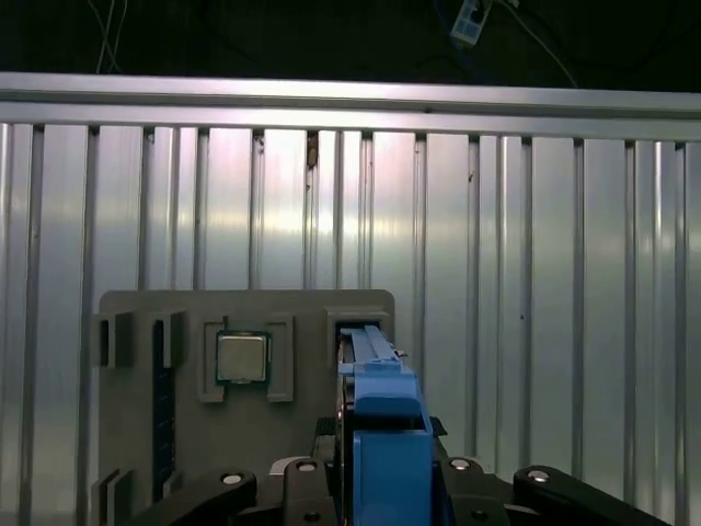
Question: how far is it the surface at (246, 487) to the surface at (100, 35)
Measure in inches. Roughly is fine.
Answer: ~55 inches

Question: Find the distance between the small square silver chip located at (242, 356) and the camera. Measure in inches. Roughly is fine.
Answer: ~11 inches

Question: Which has the lower depth value, the surface at (246, 44) or the tray located at (142, 319)?
Answer: the tray located at (142, 319)

Question: For the surface at (100, 35) and the surface at (101, 281), which is farther from the camera?
Answer: the surface at (100, 35)

Question: Less than 7.2 inches between the lens and the surface at (421, 488)?
Answer: yes

Question: Depth estimate for the surface at (468, 476), please. Measure in inches. Roughly is fine.
Answer: ~4 inches

Question: What is the distance between the camera and the surface at (246, 487), in inches? Roughly is fine.
Answer: ~4 inches

